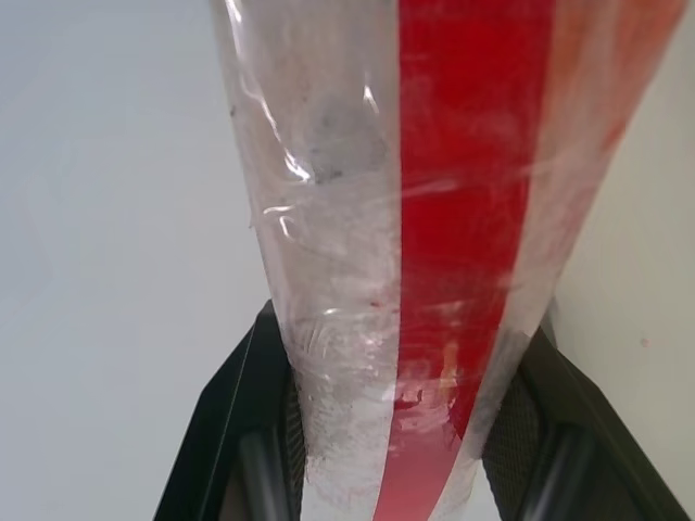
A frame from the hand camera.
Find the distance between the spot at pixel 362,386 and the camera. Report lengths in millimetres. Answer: Around 67 mm
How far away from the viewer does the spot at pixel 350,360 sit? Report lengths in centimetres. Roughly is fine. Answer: Around 7 cm
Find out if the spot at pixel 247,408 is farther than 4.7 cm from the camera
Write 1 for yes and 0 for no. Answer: 1
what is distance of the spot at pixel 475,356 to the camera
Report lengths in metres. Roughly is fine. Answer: Around 0.06 m
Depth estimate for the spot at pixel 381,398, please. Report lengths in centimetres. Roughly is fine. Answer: Around 7 cm
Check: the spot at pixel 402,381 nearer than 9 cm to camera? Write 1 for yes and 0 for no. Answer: 1
